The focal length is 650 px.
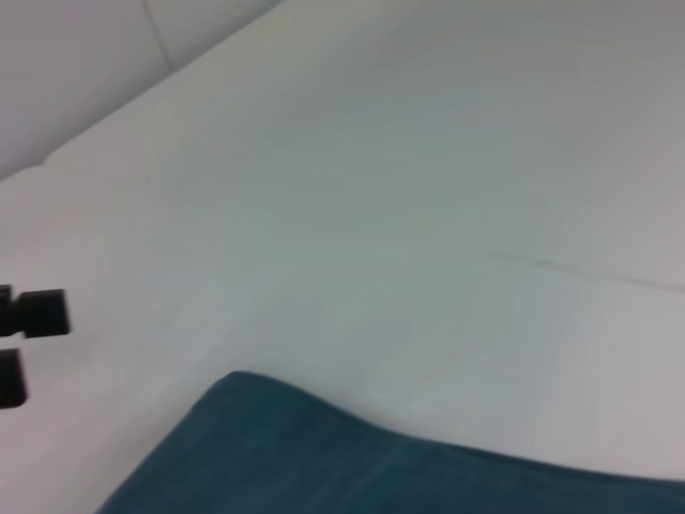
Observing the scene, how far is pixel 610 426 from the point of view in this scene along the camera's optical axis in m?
0.278

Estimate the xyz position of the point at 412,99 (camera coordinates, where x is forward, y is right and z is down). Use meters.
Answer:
(0.592, 0.059, -0.147)

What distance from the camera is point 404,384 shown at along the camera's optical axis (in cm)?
32.5

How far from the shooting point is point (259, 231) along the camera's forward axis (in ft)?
1.575

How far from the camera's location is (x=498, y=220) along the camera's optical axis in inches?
16.28

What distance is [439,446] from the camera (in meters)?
0.290

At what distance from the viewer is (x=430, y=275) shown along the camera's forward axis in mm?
388

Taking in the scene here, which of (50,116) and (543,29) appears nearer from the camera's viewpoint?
(543,29)

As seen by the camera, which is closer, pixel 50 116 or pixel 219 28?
pixel 50 116

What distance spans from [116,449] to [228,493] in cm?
8.0

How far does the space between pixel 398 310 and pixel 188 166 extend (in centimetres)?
31.9

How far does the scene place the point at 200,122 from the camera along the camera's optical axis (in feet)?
2.255

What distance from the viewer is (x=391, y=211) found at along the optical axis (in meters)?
0.455

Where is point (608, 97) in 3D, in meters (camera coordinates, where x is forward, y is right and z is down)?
(0.496, 0.197, -0.123)

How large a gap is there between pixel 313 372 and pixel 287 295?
0.245 ft

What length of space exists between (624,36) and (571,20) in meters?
0.074

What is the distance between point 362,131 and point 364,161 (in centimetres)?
5.5

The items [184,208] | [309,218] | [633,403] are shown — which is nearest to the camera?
[633,403]

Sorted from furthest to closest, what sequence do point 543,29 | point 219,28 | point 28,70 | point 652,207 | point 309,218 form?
point 219,28 → point 28,70 → point 543,29 → point 309,218 → point 652,207

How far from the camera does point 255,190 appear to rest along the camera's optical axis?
0.536 metres

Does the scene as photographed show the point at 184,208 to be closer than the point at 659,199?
No

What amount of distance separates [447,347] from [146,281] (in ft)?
0.787

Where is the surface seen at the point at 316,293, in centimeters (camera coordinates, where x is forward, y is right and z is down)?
(40.3, -2.0, 2.1)
